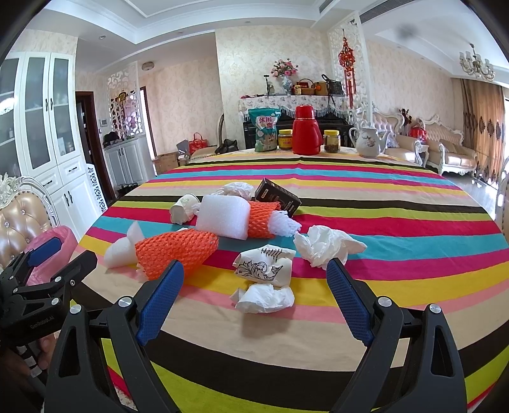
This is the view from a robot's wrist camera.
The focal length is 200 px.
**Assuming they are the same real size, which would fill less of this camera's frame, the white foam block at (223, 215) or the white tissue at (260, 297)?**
the white foam block

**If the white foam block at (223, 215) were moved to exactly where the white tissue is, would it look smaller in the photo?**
no

